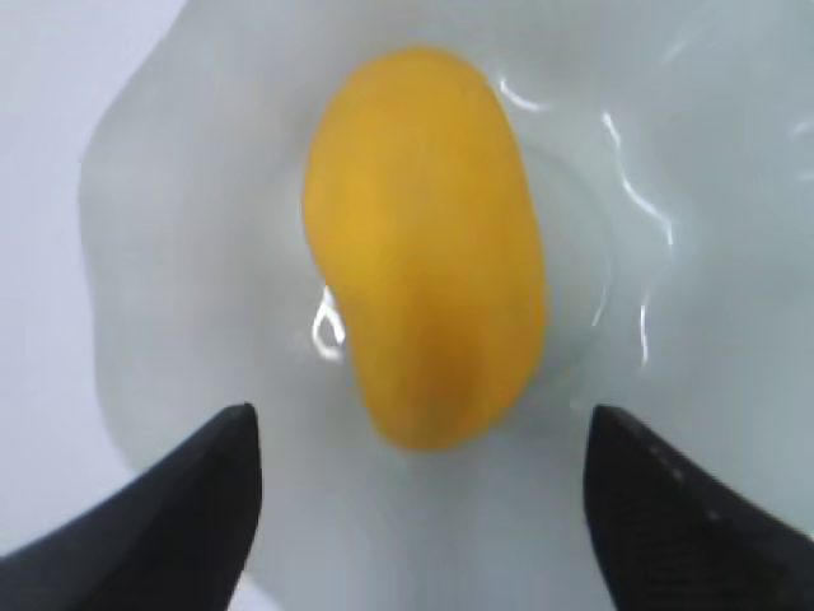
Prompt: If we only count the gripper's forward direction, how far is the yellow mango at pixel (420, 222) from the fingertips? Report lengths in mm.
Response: 39 millimeters

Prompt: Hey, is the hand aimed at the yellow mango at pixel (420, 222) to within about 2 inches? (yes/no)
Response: yes

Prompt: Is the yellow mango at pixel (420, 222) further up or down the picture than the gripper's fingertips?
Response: up

